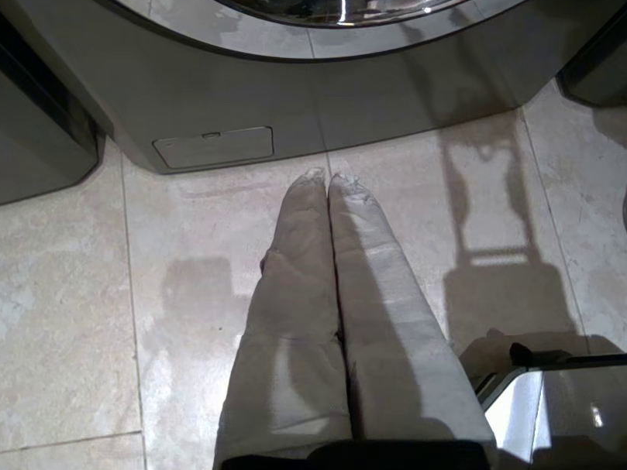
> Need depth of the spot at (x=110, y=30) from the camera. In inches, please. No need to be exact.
~17 inches
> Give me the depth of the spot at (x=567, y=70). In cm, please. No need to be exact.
~84 centimeters
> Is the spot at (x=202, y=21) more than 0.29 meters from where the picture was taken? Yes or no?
yes
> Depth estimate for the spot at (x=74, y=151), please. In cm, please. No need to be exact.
~72 centimeters
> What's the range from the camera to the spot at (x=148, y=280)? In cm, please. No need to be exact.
~78 centimeters
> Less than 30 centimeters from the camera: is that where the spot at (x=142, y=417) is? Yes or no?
no
